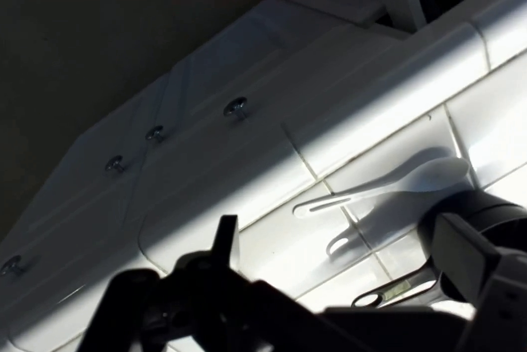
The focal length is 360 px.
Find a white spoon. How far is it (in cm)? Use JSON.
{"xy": [440, 172], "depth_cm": 31.1}
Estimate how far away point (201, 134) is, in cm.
44.9
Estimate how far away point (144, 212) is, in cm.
36.2
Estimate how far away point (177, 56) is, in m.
1.11
